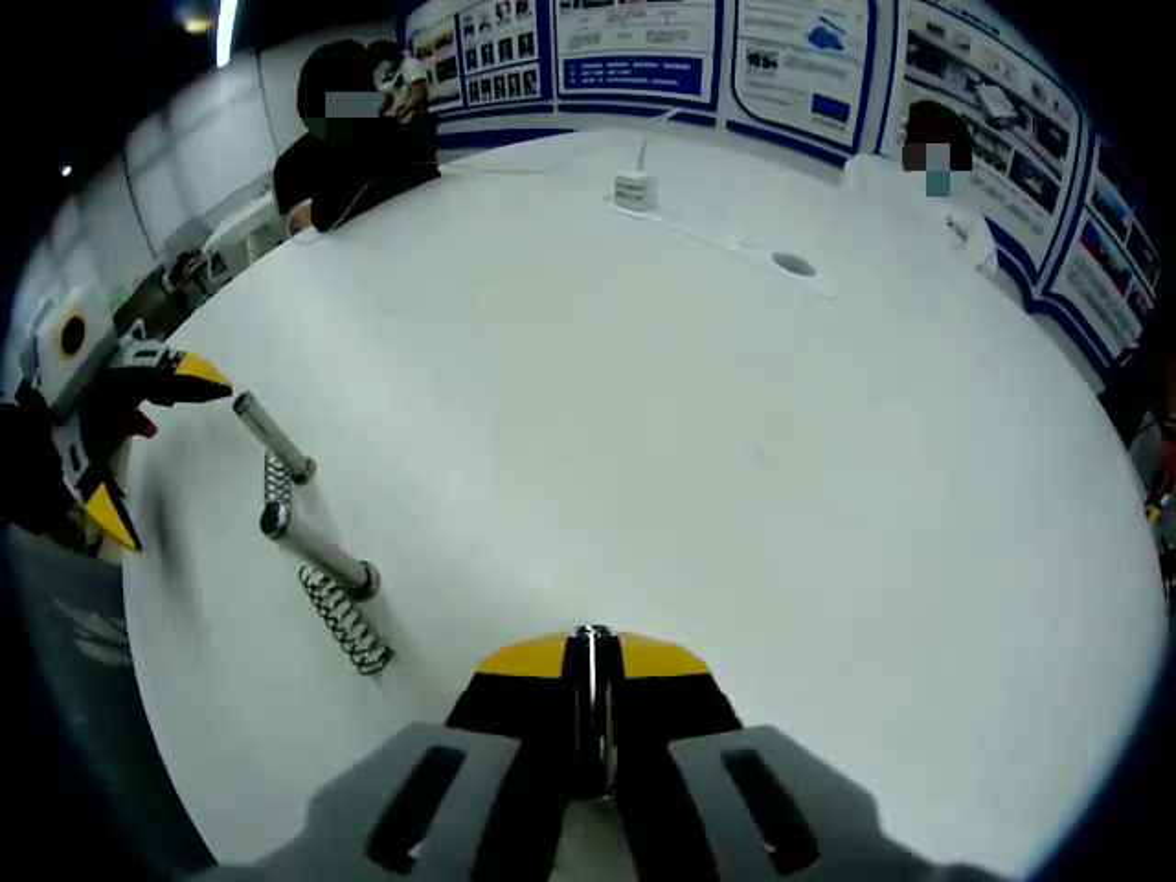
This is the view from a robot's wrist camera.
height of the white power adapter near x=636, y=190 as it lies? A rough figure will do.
4 centimetres
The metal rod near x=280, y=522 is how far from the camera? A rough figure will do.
8 centimetres
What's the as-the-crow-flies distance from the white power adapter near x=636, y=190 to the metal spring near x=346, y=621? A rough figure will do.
39 centimetres
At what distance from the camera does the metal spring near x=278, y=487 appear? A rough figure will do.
15 centimetres
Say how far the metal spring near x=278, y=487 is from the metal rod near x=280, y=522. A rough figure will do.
9 centimetres
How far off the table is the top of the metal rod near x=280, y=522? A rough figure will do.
6 centimetres
